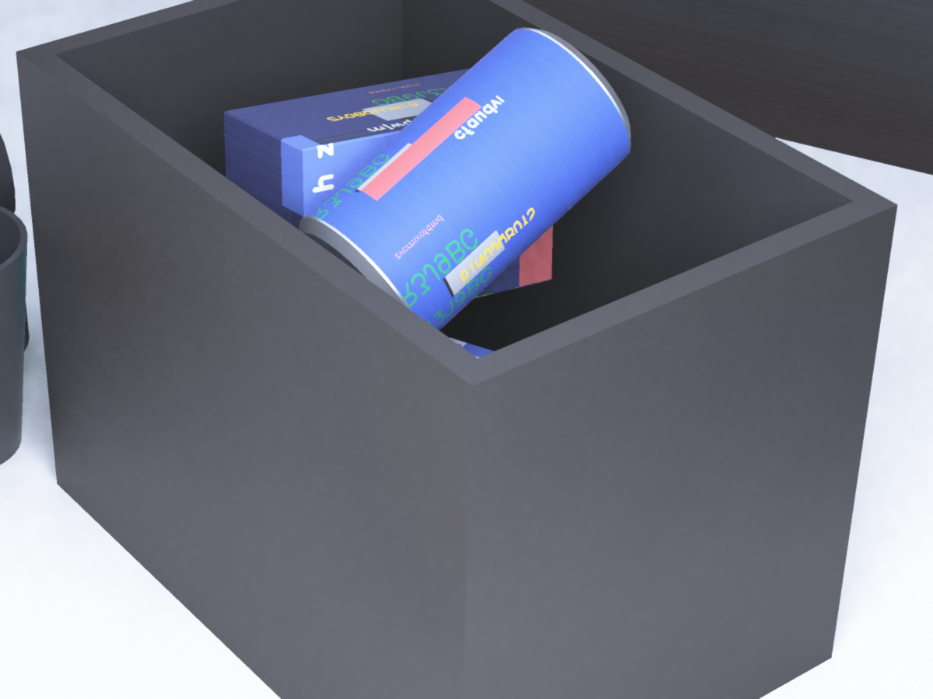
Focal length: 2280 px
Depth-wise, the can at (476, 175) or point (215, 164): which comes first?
the can at (476, 175)
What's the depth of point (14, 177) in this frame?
approximately 50.8 in
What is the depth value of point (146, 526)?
approximately 38.7 in
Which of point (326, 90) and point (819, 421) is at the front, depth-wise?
point (819, 421)
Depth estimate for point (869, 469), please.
approximately 42.3 in
